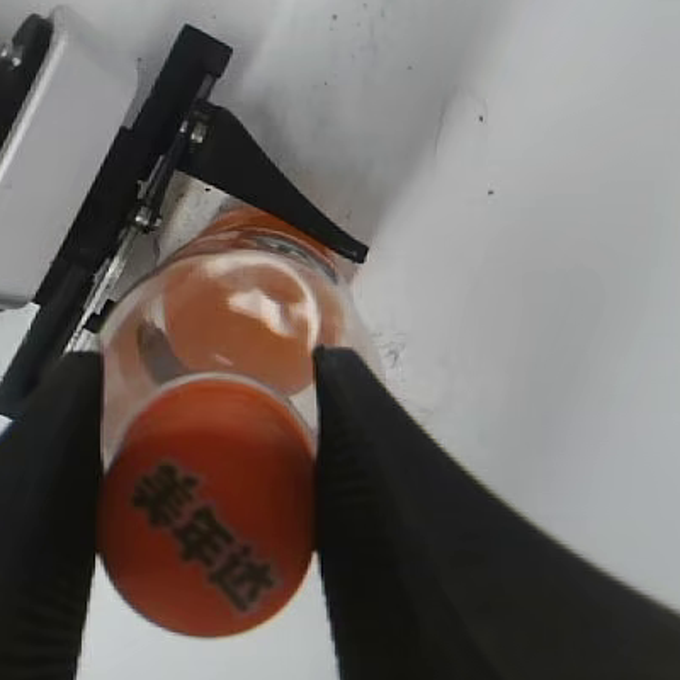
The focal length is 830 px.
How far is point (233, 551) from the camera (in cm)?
10.7
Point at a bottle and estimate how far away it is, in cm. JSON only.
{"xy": [209, 407], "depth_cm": 11.1}
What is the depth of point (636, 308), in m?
0.33
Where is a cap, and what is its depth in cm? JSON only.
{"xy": [206, 505], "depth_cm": 10.8}
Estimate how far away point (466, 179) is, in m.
0.33
